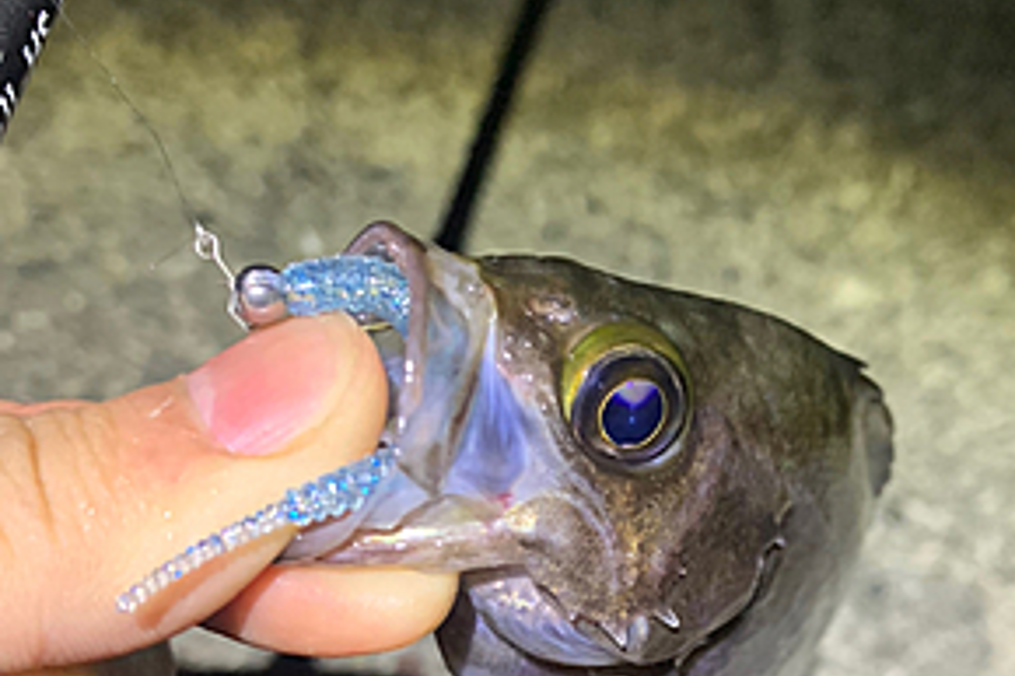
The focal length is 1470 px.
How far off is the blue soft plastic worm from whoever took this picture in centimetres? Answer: Roughly 11.8 centimeters from the viewpoint.
